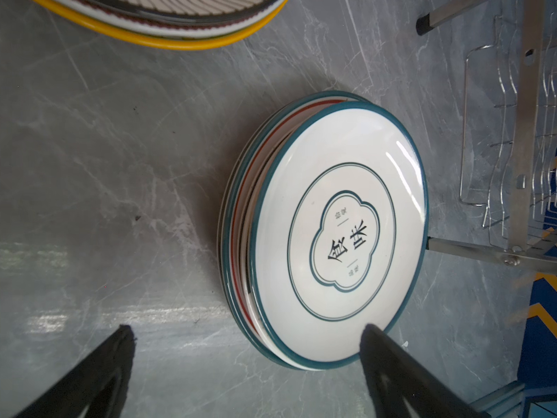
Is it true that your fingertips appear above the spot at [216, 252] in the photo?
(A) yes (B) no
(B)
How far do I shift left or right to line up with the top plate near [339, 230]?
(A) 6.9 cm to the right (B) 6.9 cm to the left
(A)
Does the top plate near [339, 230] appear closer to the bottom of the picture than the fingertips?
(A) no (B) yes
(A)
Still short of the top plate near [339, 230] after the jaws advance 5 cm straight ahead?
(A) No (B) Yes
(B)
